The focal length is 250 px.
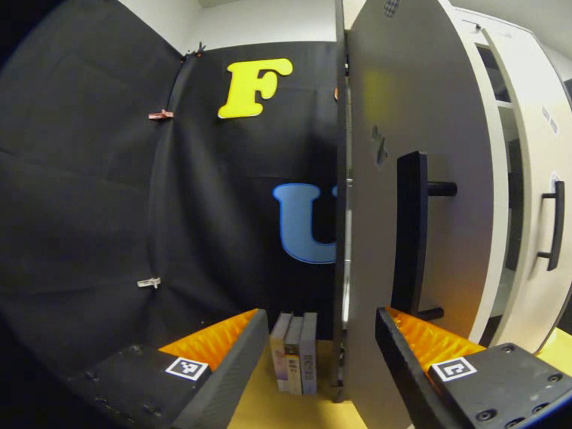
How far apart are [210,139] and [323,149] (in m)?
0.436

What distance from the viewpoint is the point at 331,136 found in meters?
0.860

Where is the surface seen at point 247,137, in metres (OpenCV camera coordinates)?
(-0.153, -0.325, 0.863)

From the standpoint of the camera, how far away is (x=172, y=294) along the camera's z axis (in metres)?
0.788

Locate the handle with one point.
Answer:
(409, 233)

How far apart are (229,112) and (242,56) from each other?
0.368 metres

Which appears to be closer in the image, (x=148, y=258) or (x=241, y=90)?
(x=148, y=258)

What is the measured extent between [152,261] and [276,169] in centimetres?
59.6

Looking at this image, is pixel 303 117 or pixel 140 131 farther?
pixel 303 117

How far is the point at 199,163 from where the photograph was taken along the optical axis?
0.842 m

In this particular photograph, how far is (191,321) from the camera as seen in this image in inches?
31.17

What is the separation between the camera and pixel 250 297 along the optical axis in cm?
83.0

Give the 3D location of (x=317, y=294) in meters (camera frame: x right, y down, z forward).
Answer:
(0.107, 0.334, 0.834)

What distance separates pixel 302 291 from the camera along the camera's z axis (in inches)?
32.94

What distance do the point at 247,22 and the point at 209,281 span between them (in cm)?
143.0

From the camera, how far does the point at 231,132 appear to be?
2.822 feet

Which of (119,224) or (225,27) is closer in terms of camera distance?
(119,224)

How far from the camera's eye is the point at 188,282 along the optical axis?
0.805 metres
